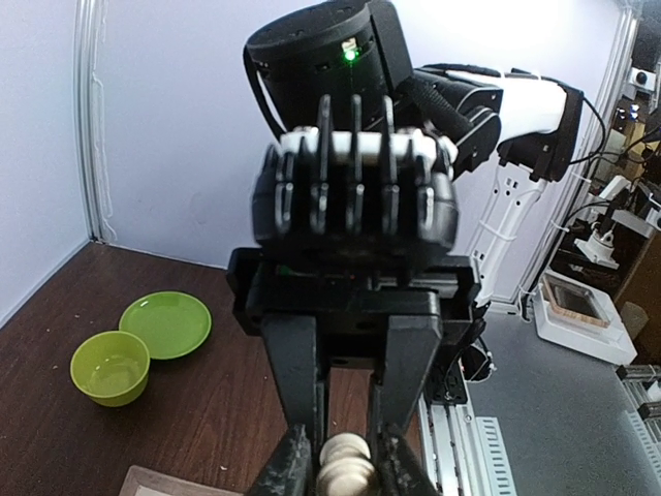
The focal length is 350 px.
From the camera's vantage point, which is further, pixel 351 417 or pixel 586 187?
pixel 586 187

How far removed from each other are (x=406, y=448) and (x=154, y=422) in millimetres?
417

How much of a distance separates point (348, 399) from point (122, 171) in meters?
0.644

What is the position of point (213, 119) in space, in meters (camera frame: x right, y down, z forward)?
(-0.237, -0.258, 0.584)

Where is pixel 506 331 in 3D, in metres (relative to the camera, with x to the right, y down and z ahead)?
(0.345, 0.151, 0.657)

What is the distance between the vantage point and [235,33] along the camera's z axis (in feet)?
1.651

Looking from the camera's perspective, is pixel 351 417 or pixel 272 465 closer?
pixel 272 465

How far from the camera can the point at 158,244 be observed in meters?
0.720

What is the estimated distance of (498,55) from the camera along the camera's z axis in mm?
486

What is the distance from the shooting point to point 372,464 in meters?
0.078

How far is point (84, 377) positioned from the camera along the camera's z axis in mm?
355

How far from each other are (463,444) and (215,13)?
797 millimetres

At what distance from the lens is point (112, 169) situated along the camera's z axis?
637 mm

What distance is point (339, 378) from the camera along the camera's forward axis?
496 mm

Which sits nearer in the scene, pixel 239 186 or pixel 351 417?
pixel 351 417

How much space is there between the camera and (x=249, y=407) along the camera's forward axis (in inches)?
16.67

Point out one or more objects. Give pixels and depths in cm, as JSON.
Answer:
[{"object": "green plate", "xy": [166, 323], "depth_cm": 50.9}, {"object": "green bowl", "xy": [109, 366], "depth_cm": 39.8}]

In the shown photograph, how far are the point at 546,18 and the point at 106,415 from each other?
0.918m
